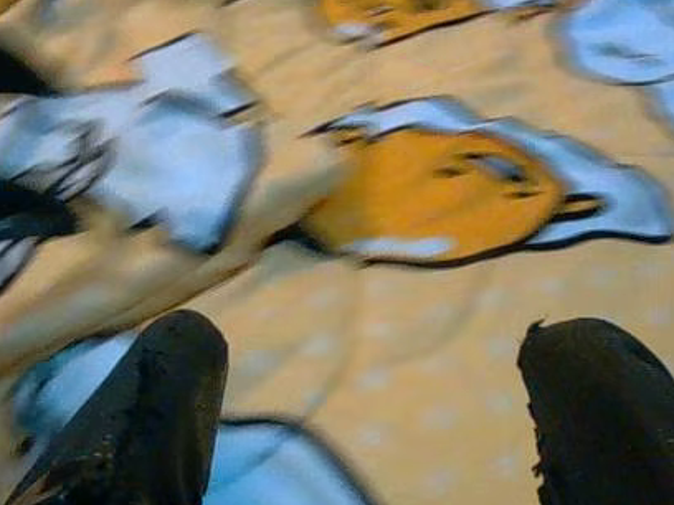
camera to pixel x=76, y=449 distance pls
No need to be exact. Tell me briefly. Maybe 3 inches.
Work out how far pixel x=228, y=429 is from the camera's viewpoint. No need to be exact. Tell me briefly. Looks like 11 inches.
Which is farther from the spot the photo was taken from, pixel x=460, y=504 or pixel x=106, y=165? Tell me briefly. The more distant is pixel x=106, y=165.
Which is closer to where the photo was taken from, pixel x=501, y=296 or pixel x=5, y=71? Tell me briefly. Pixel x=501, y=296 sits closer.
